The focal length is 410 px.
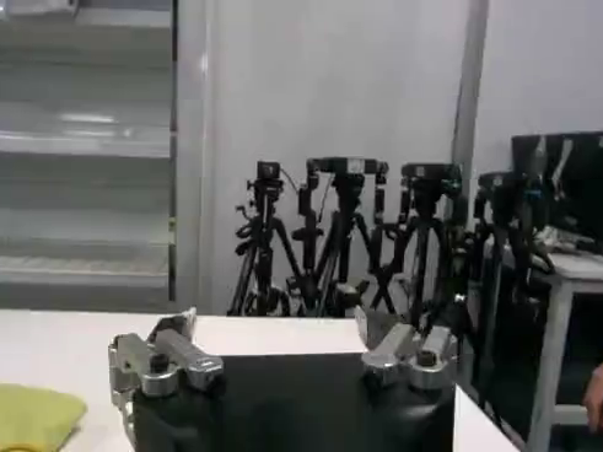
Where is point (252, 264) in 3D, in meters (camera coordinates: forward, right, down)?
(1.254, -0.154, 0.120)

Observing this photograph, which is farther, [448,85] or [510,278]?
[448,85]

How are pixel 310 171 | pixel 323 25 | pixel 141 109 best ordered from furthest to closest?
1. pixel 323 25
2. pixel 141 109
3. pixel 310 171

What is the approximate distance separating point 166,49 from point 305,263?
82.5 centimetres

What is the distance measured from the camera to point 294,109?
1.700 meters

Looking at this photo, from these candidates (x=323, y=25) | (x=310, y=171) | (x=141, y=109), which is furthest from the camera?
(x=323, y=25)

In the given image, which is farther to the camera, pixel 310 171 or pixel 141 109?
pixel 141 109

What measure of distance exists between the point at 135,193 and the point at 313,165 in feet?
2.209

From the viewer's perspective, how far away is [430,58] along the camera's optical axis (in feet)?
5.760

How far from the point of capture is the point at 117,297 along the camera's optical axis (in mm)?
1438

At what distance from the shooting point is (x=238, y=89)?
5.415 ft

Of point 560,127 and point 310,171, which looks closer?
point 310,171

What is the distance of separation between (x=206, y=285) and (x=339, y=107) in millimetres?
923

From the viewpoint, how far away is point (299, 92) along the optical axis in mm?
1694

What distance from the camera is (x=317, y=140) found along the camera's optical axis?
1731 millimetres

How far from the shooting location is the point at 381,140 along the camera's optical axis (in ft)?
5.814

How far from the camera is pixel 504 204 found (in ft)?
4.662

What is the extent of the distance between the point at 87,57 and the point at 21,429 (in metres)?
1.388

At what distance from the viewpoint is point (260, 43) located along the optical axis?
1.641 m

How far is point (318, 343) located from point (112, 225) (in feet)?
3.684

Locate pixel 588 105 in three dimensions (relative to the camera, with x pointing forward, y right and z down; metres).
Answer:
(1.862, 1.244, -0.524)

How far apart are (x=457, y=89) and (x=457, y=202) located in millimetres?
790

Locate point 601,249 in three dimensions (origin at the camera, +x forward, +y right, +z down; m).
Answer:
(1.569, 1.098, 0.089)
